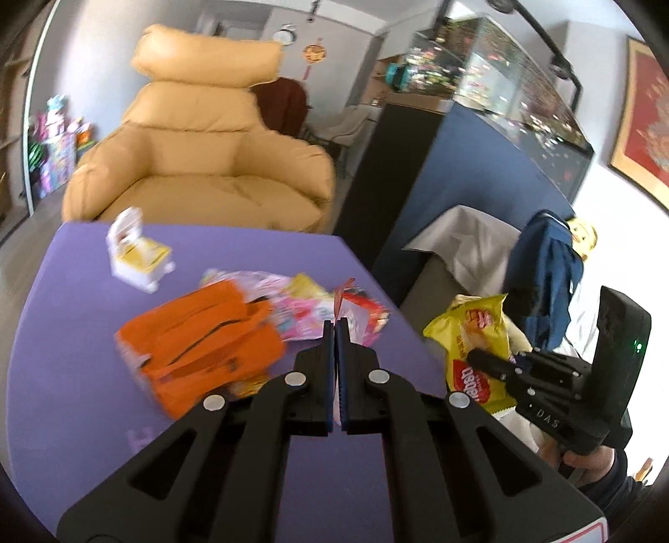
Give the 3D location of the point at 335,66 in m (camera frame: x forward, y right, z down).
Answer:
(3.299, 0.052, -3.300)

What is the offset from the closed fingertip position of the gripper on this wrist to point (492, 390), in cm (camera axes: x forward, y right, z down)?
(3.3, 13.3, 6.8)

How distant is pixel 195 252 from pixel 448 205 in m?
0.676

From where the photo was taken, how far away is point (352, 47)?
10.174 ft

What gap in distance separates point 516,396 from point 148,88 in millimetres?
1230

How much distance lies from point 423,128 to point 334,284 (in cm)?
53.3

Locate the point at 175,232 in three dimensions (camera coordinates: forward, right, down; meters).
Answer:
(0.350, -0.247, -0.054)

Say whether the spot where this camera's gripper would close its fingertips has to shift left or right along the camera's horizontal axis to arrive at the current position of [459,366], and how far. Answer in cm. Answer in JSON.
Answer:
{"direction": "right", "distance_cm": 11.2}

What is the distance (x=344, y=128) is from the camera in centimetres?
262.5

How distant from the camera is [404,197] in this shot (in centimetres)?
68.8

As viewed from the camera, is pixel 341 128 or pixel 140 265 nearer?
pixel 140 265

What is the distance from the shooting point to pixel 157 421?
0.150m

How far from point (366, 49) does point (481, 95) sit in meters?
3.906

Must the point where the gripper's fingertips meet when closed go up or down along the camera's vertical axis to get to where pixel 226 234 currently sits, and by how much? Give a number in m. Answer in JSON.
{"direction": "up", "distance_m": 0.089}

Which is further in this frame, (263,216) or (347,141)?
(347,141)

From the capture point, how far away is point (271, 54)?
0.790 meters

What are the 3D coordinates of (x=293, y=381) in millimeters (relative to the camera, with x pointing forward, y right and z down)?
(80, -13, 39)

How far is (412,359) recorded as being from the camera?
331mm

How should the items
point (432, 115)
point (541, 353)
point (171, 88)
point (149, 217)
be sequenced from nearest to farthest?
point (541, 353) < point (149, 217) < point (432, 115) < point (171, 88)

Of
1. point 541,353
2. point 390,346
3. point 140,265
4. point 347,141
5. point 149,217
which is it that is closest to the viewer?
point 541,353

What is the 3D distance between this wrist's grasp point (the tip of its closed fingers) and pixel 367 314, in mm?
213

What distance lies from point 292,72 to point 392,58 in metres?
1.651

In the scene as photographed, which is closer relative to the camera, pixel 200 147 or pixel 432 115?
pixel 432 115

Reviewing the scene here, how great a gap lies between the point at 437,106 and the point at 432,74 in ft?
0.869

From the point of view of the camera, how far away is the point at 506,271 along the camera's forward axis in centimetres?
50.6

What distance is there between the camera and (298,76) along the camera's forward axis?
10.810 feet

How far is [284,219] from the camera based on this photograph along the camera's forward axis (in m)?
0.620
